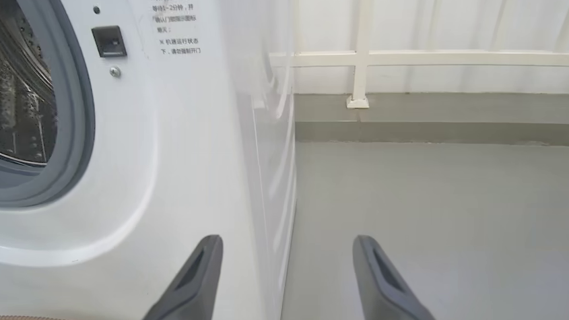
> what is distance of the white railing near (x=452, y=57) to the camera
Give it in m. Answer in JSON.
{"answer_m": 0.936}
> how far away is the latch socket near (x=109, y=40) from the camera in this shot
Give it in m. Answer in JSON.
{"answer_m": 0.242}
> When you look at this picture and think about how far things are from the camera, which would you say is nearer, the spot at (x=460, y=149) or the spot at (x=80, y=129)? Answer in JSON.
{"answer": "spot at (x=80, y=129)"}
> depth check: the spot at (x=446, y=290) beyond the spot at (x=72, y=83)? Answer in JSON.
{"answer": true}
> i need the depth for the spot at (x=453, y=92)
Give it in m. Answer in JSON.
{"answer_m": 1.100}
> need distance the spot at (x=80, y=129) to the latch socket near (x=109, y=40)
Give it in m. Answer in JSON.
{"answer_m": 0.088}
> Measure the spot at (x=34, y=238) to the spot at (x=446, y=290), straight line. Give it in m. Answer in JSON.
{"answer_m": 0.613}
